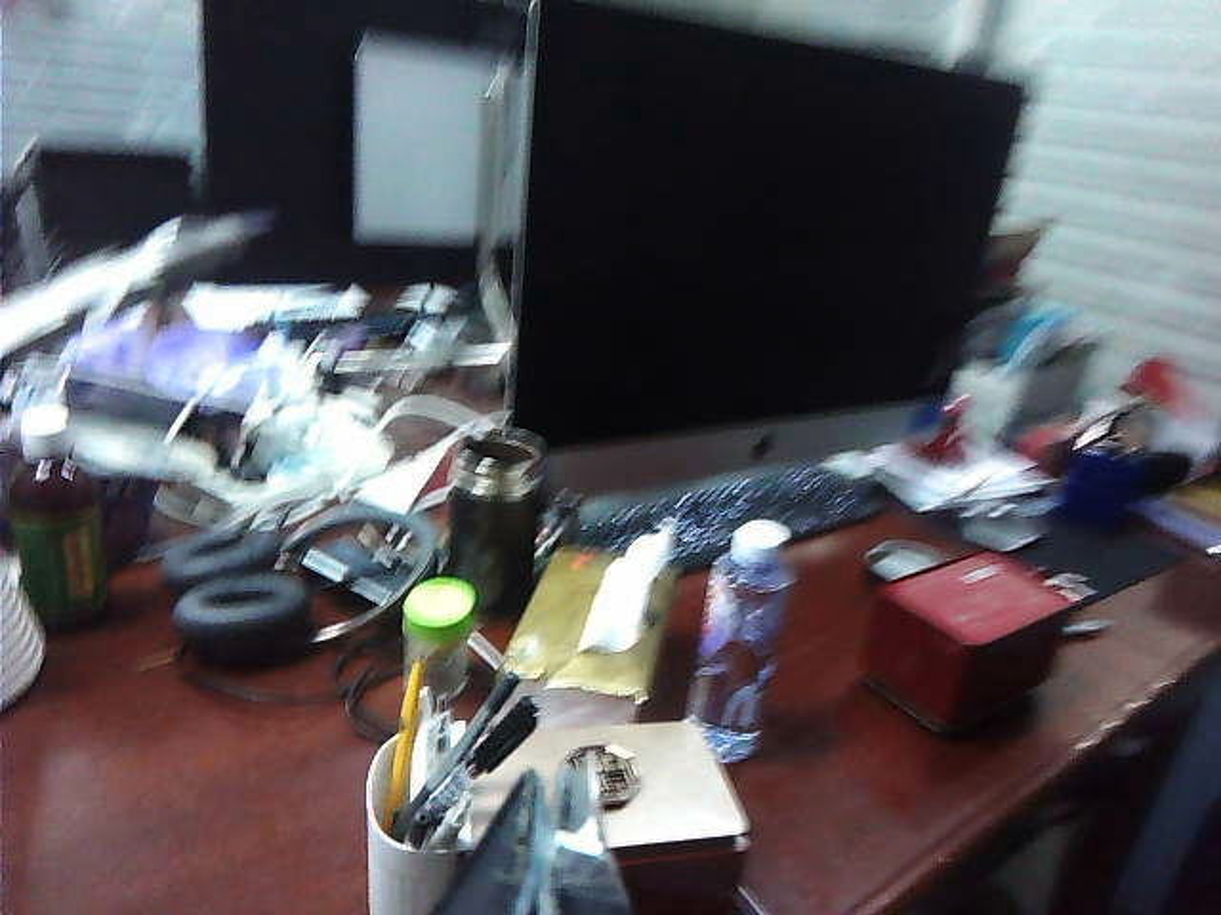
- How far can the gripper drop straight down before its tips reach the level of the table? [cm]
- The drop is 39.9 cm.
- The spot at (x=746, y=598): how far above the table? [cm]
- Its height is 14.4 cm.
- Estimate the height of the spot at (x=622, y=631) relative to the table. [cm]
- It's 11.5 cm up.
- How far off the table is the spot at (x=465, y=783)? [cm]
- Its height is 10.6 cm.
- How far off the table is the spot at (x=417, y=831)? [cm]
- It's 9.7 cm up.
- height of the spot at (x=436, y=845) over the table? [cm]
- Its height is 10.0 cm.
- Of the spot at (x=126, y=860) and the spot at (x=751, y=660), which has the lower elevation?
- The spot at (x=126, y=860) is lower.
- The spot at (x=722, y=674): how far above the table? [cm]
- Its height is 8.0 cm.
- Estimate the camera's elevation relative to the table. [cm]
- The camera is at 47.3 cm.
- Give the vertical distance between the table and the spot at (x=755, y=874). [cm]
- It's 0.0 cm up.
